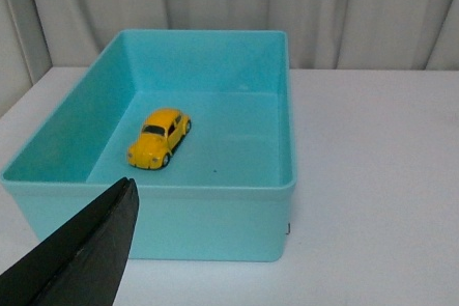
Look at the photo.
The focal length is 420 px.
distance from camera to the toy? Tell me briefly.
Answer:
Maybe 472 millimeters.
How far apart sideways are the gripper tips and the toy, and in what direction? Tell me briefly.
Answer:
Looks like 123 millimeters left.
